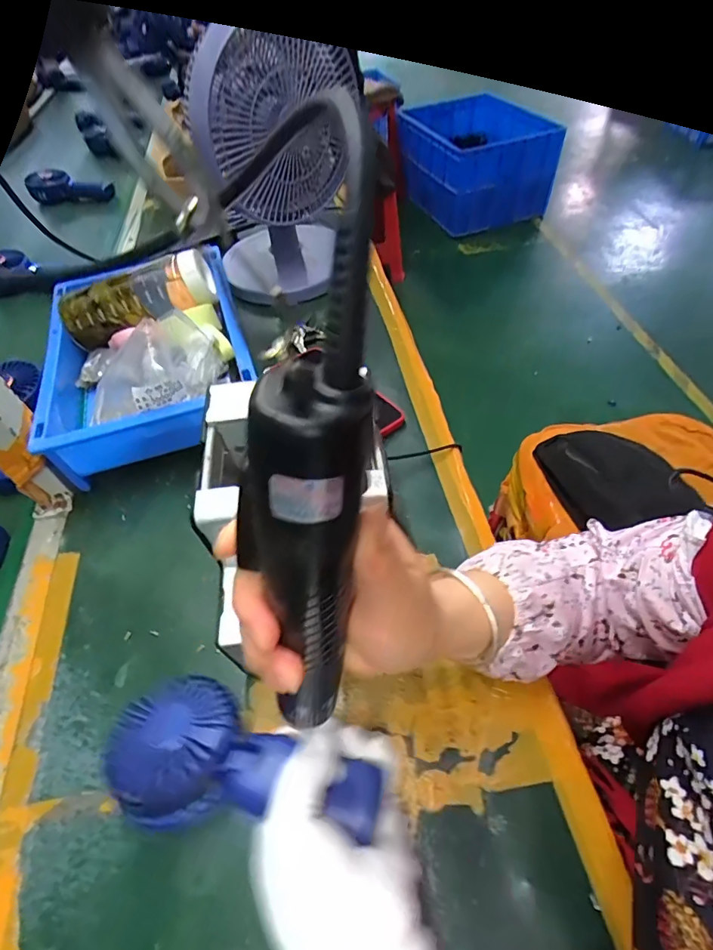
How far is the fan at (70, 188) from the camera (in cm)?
91.6
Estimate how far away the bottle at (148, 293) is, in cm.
55.0
